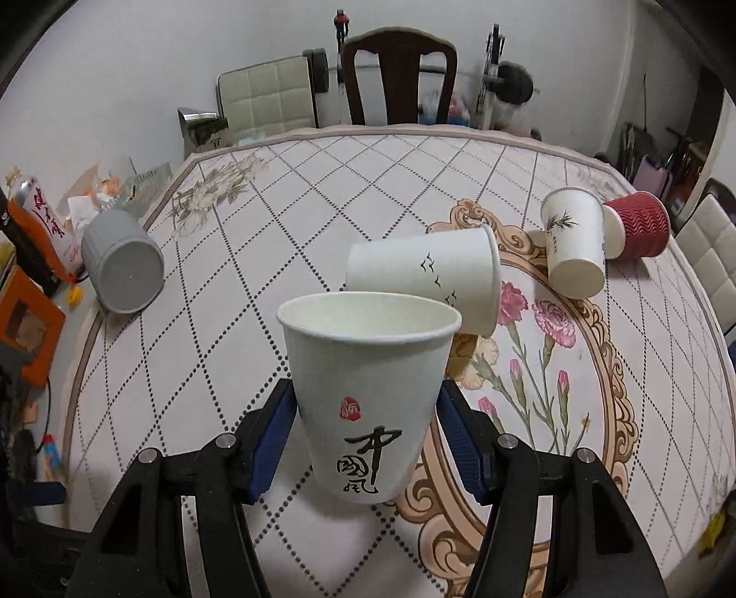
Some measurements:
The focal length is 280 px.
### Estimate the true distance between the surface at x=466, y=294 and the surface at x=305, y=124. I need it in inches.
45.5 inches.

### Depth to the surface at x=466, y=294, please. I need it in inches.
5.8 inches.

### Give me the depth of the surface at x=343, y=458. I need it in inches.
3.8 inches.

### Estimate the distance that separates the surface at x=219, y=201 and the surface at x=347, y=105. I need it in inches.
71.5 inches.

### distance camera the surface at x=219, y=201
I need it in inches.
12.0 inches.

### Quick one: depth of the surface at x=305, y=152, in inches?
14.1 inches.

### Along the optical axis, what's the offset from the surface at x=282, y=404 to the surface at x=347, y=105, in inches?
58.6 inches.

